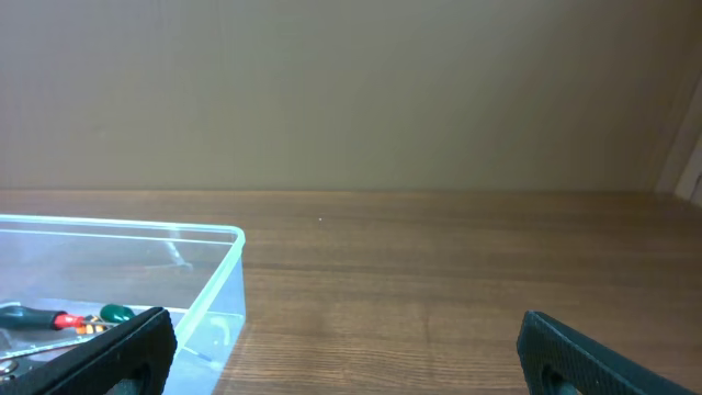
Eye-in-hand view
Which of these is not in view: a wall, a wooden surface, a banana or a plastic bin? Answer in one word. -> Banana
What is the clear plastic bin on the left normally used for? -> Storing or carrying things
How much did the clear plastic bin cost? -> I can't tell its price from a photo.
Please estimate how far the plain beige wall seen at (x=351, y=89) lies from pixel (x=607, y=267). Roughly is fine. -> 0.42 metres
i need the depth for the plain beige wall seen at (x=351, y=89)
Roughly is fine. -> 0.56 metres
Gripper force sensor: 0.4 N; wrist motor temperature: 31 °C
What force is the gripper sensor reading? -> 0.4 N
